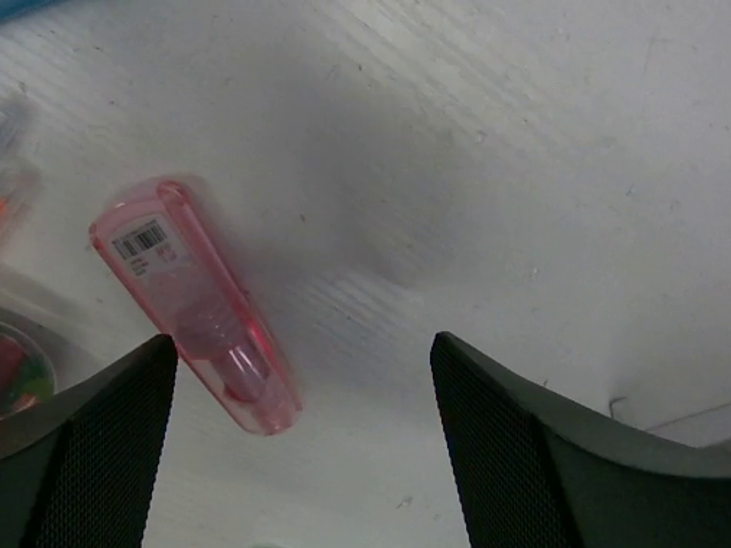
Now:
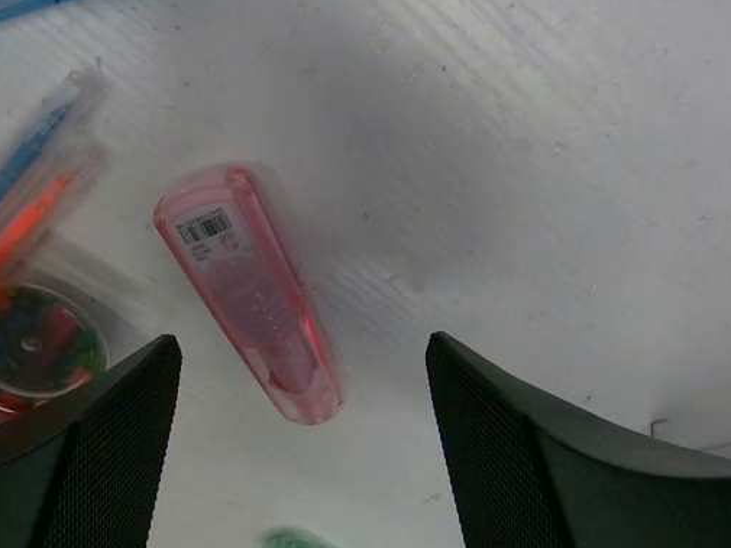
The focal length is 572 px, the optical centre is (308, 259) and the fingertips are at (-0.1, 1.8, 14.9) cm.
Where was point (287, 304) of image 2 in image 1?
[232, 311]
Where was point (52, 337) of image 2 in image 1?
out of view
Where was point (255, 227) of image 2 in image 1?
[191, 237]
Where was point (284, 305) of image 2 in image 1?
[229, 313]
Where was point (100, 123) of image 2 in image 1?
[30, 147]
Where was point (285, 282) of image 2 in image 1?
[228, 290]
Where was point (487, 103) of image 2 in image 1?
[405, 97]
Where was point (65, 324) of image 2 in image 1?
[11, 352]
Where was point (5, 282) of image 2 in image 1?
out of view
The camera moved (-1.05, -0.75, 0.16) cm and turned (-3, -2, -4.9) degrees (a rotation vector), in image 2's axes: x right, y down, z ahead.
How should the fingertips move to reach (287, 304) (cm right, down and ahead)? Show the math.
Match in image 1: (232, 311)
Lens distortion: small
Without the rotation = (232, 311) rotated by (3, 2, 4.9) degrees = (250, 275)
Disparity in x = 250 - 287 = -37 px
Pixels from centre = 250 - 308 = -58 px
Depth = (focal length * move right - pixels from centre * move ahead) / disparity = (572 * (-1.05) - (-58) * 0.16) / (-37) = (-600.6 - (-9.28)) / (-37) = -591.32 / (-37) = 16.0 cm
Right of the camera = (x - centre x) * depth / focal length = (287 - 308) * 16.0 / 572 = -0.6 cm
Down from the camera = (y - centre y) * depth / focal length = (304 - 259) * 16.0 / 572 = 1.3 cm
Offset = (right, down, depth) - fingertips = (-0.6, 1.3, 16.0) - (-0.1, 1.8, 14.9) = (-0.5, -0.5, 1.1) cm
Would the fingertips close on that exact spot? maybe
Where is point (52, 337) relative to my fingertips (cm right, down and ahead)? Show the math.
Match in image 1: out of view, so can't triangulate
Depth ≈ 14.8 cm
Right of the camera = (x - centre x) * depth / focal length = (52 - 308) * 14.8 / 572 = -6.6 cm
Down from the camera = (y - centre y) * depth / focal length = (337 - 259) * 14.8 / 572 = 2.0 cm
Offset = (right, down, depth) - fingertips = (-6.6, 2.0, 14.8) - (-0.1, 1.8, 14.9) = (-6.5, 0.2, -0.1) cm
Would the fingertips close on that exact spot? no
